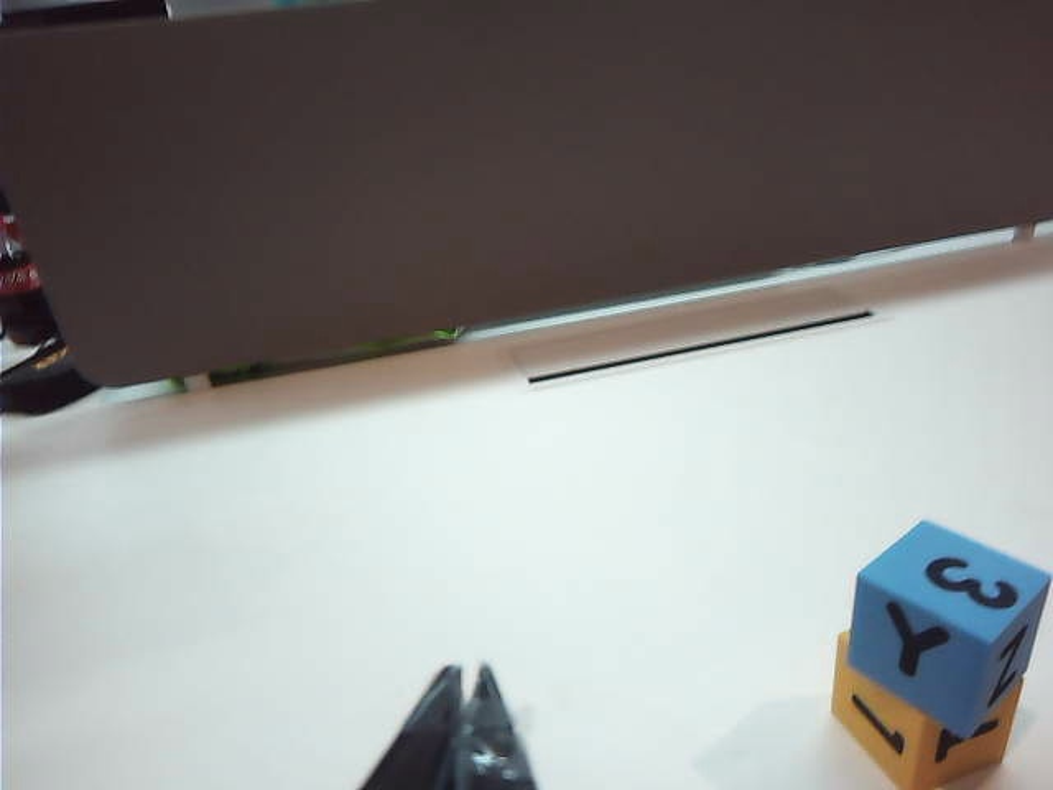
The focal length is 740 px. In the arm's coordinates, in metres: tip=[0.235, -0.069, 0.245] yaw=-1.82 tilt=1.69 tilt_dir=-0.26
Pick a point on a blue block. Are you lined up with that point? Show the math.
Blue block: at (948, 609)
Spot straight below the gripper: below the image
Offset right in the image ≈ 0.141 m
Offset up in the image ≈ 0.150 m
Image right, in the arm's axes = (cos(yaw), sin(yaw)) = (cos(-1.82), sin(-1.82)) = (-0.247, -0.969)
Image up, in the arm's axes = (-sin(yaw), cos(yaw)) = (0.969, -0.247)
Move = offset right * image right + offset up * image up = 0.141 * (-0.247, -0.969) + 0.150 * (0.969, -0.247) = (0.111, -0.174) m
New position = tip + move = (0.235, -0.069) + (0.111, -0.174) = (0.346, -0.243) m
Length of the move = sqrt(0.111^2 + (-0.174)^2) = 0.206 m
Lined up (within 0.02 m)? 0.206 >= 0.02, so no
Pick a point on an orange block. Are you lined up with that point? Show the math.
Orange block: at (923, 756)
Spot straight below the gripper: below the image
Offset right in the image ≈ 0.141 m
Offset up in the image ≈ 0.155 m
Image right, in the arm's axes = (cos(yaw), sin(yaw)) = (cos(-1.82), sin(-1.82)) = (-0.247, -0.969)
Image up, in the arm's axes = (-sin(yaw), cos(yaw)) = (0.969, -0.247)
Move = offset right * image right + offset up * image up = 0.141 * (-0.247, -0.969) + 0.155 * (0.969, -0.247) = (0.115, -0.175) m
New position = tip + move = (0.235, -0.069) + (0.115, -0.175) = (0.350, -0.244) m
Length of the move = sqrt(0.115^2 + (-0.175)^2) = 0.209 m
Lined up (within 0.02 m)? 0.209 >= 0.02, so no
